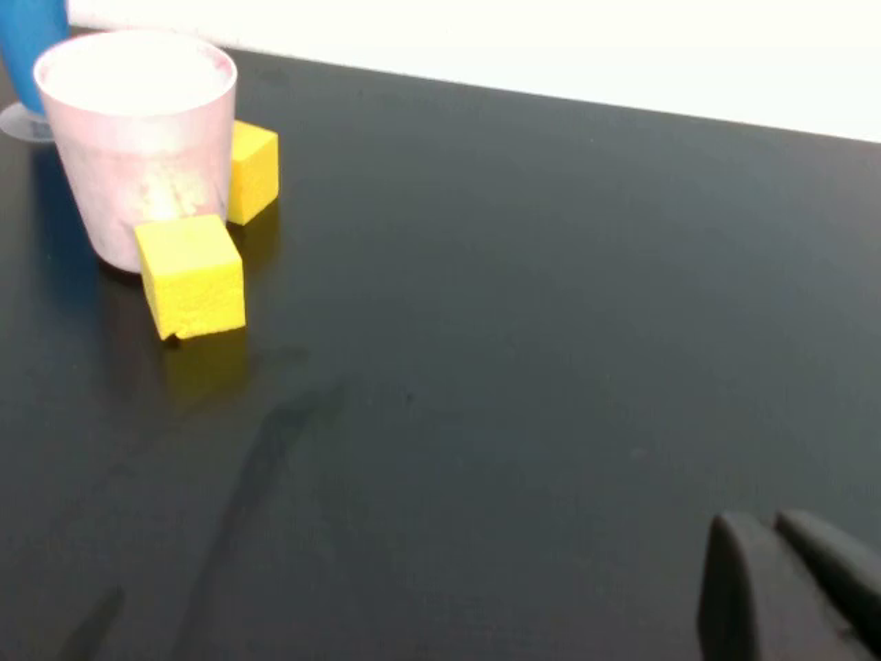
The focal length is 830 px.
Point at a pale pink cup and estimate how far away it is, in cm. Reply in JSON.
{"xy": [127, 159], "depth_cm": 33.1}
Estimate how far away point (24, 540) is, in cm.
27.0
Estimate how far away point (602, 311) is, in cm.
40.1
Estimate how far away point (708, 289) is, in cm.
42.7
